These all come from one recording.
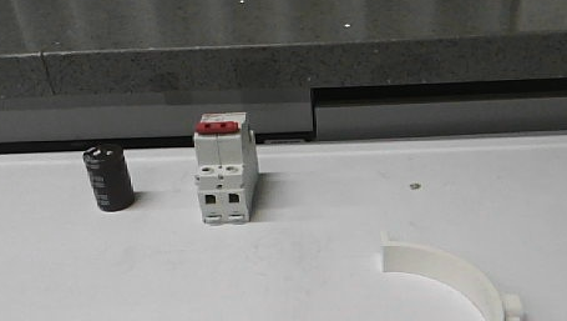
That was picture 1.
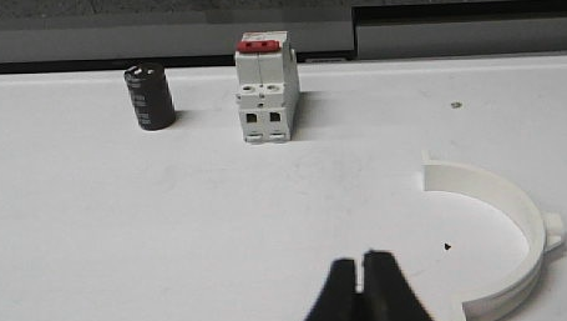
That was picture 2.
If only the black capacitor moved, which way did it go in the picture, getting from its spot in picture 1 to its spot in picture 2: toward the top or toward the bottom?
Toward the top
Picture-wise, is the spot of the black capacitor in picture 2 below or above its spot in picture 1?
Above
